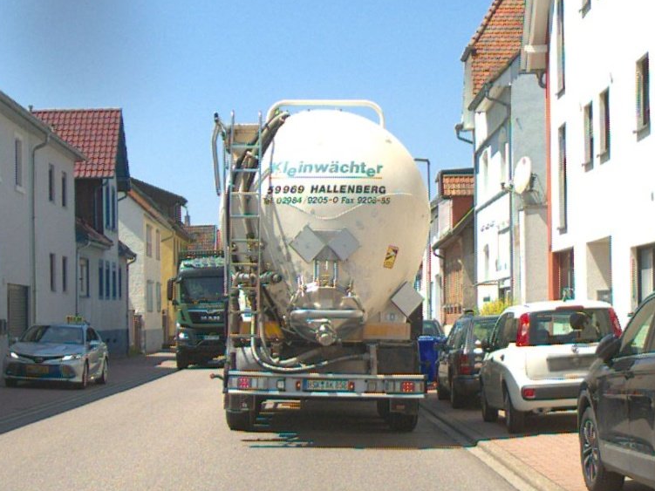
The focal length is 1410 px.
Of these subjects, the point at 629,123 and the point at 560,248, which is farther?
the point at 560,248

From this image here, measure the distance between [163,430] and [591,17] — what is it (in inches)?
515

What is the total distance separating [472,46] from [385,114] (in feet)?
92.3

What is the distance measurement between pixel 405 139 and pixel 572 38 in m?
14.2

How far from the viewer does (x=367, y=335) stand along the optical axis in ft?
53.7

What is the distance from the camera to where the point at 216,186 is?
15.8 metres

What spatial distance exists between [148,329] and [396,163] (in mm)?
57013

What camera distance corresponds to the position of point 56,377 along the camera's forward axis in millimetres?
31501

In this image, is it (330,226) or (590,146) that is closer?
(330,226)

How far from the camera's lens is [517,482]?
41.3 feet

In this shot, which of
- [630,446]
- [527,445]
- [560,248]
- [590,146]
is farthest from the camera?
[560,248]

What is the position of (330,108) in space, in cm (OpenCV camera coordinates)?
(3, -150, 1627)

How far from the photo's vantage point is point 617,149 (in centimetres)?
2515

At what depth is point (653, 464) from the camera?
9.30 meters

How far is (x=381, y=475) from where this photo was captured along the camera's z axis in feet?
43.2

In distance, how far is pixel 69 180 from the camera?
158 ft

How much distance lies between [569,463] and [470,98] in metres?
33.6

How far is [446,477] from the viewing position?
1298 cm

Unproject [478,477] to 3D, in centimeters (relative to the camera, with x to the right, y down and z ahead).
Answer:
(140, 205, 1299)

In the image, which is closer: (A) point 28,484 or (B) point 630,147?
(A) point 28,484

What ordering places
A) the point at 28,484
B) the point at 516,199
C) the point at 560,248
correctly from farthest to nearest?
the point at 516,199 → the point at 560,248 → the point at 28,484

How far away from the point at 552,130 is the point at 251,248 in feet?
57.8

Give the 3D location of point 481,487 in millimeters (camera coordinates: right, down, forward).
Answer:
(1347, 2007, 12224)
